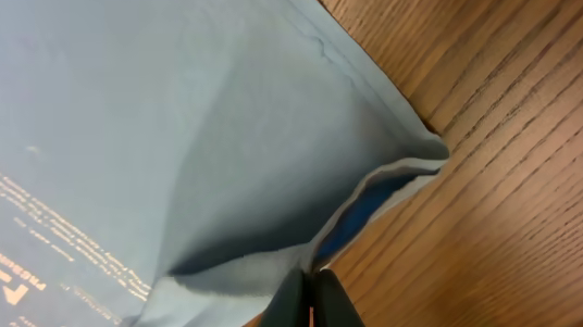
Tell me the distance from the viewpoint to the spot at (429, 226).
20.4 centimetres

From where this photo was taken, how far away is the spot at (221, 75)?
19.1 centimetres

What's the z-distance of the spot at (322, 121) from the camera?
18.9 centimetres

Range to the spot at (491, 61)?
15.5 centimetres

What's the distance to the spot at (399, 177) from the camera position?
17.4 centimetres

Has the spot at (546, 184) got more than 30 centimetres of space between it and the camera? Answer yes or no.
no

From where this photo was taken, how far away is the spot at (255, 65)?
18.4 centimetres

